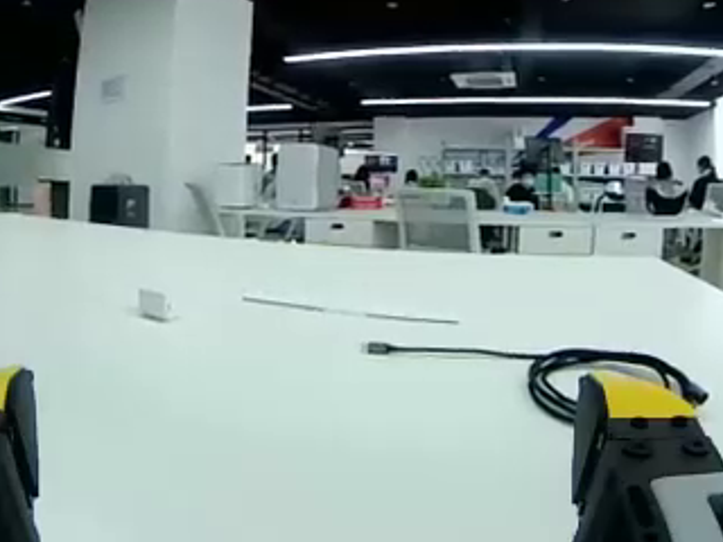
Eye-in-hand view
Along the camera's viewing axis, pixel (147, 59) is 2.92 meters out.
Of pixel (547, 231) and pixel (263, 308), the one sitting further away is pixel (547, 231).
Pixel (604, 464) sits 0.08 meters from the camera.
